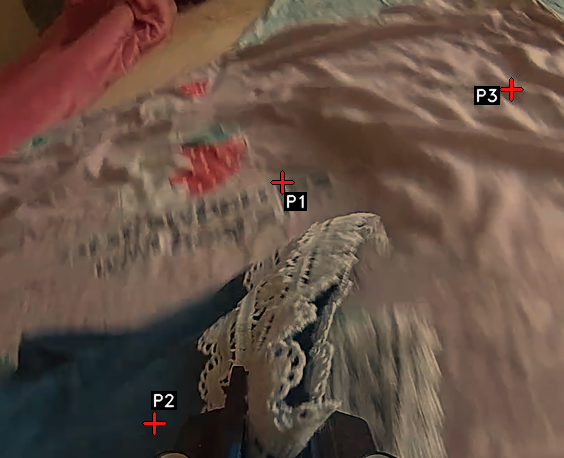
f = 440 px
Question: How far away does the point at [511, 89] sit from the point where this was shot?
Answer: About 33.9 cm

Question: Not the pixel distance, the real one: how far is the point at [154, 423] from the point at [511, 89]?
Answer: About 38.2 cm

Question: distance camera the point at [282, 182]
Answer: About 36.8 cm

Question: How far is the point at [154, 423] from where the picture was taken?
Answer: About 22.0 cm

